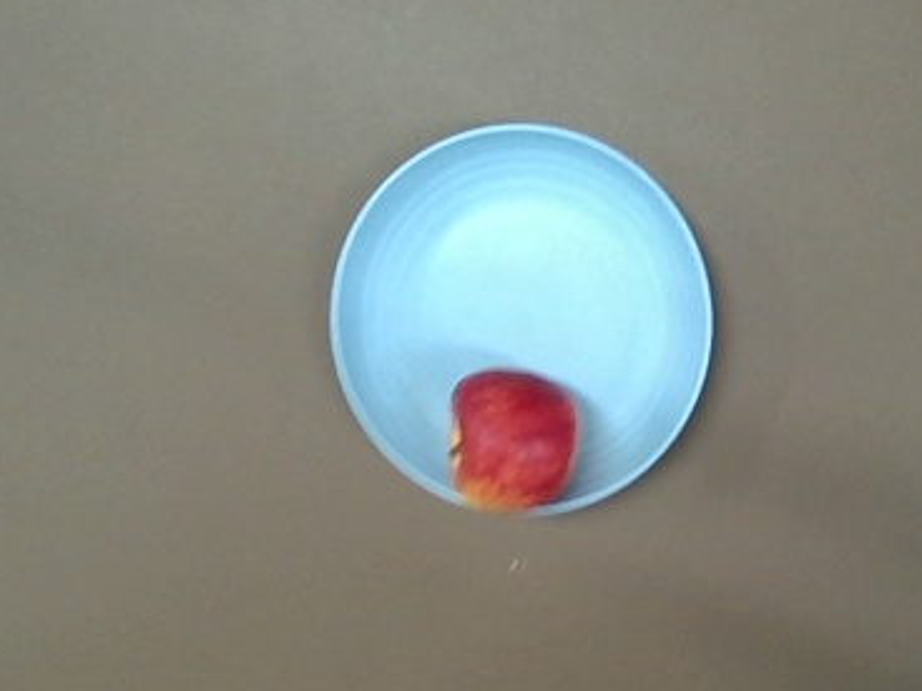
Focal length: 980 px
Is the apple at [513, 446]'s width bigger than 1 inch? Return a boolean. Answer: true
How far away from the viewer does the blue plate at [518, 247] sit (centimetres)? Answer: 52 centimetres
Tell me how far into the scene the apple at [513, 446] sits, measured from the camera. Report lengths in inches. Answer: 18 inches
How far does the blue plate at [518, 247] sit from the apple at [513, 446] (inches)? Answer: 5 inches
